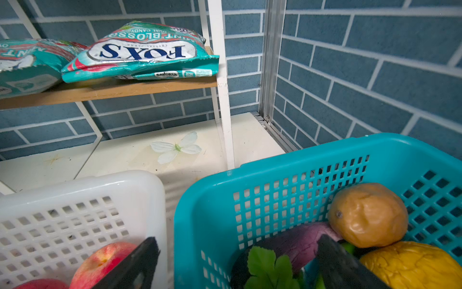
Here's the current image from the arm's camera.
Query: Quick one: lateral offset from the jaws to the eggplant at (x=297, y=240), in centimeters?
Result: right by 6.6
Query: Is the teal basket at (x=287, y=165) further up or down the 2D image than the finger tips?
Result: up
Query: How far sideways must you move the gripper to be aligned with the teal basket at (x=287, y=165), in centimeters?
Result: right by 5.3
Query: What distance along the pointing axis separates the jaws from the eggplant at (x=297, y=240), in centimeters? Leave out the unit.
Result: 4.8
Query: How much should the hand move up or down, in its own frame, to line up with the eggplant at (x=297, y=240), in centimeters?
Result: down by 6.5
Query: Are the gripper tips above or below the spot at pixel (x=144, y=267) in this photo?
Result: above
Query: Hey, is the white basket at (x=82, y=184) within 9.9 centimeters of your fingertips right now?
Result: no
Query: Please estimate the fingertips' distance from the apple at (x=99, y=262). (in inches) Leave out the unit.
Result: 5.1
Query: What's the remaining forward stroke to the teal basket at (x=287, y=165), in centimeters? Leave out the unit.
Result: 7.3
